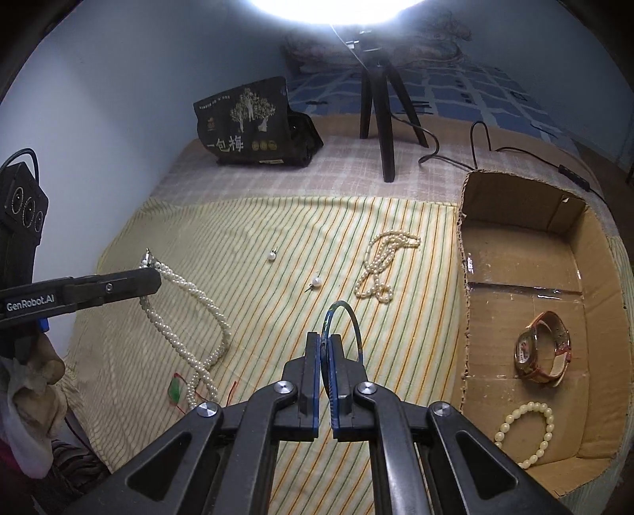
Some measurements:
Give me the depth of the point at (291, 480).
A: 14.6 centimetres B: 8.7 centimetres
Answer:
A
Can you tell me whether the point at (175, 180) or the point at (338, 353) is closer to the camera?
A: the point at (338, 353) B: the point at (175, 180)
Answer:
A
Could you check which is nearer to the camera, the point at (154, 187) or the point at (489, 197)?
A: the point at (154, 187) B: the point at (489, 197)
Answer:
B
